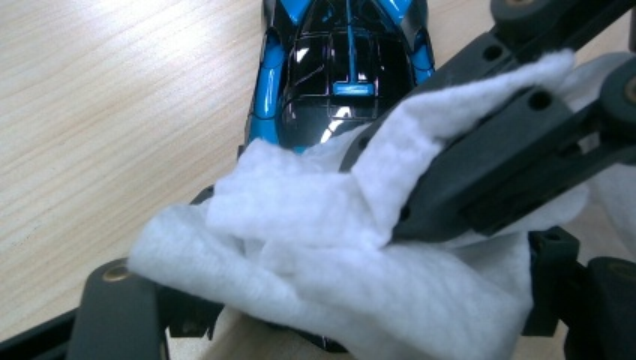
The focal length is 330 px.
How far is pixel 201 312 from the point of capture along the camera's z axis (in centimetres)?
6.6

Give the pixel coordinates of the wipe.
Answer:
(315, 240)

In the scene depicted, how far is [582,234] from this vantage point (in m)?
0.10

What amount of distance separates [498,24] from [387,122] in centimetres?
2.8

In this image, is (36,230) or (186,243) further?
(36,230)

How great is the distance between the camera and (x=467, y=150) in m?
0.05

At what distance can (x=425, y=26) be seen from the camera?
112 millimetres

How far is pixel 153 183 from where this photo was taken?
0.381 feet

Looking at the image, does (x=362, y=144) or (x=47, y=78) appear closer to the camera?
(x=362, y=144)

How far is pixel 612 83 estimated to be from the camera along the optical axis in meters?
0.04

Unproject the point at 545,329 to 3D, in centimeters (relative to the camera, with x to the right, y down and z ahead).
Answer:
(4.8, 3.1, 6.8)

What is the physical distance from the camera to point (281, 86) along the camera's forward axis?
10.5 centimetres

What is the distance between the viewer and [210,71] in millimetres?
145

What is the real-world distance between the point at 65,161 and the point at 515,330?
0.482ft

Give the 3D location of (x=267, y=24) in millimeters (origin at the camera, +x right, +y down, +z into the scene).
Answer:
(-18, -57, 118)

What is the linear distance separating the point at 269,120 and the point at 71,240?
0.250 ft

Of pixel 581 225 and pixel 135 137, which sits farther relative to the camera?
pixel 135 137

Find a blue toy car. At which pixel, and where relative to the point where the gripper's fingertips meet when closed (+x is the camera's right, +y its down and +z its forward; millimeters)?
(341, 71), offset (-3, -40, -17)

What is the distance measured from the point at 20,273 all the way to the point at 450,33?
19.7cm
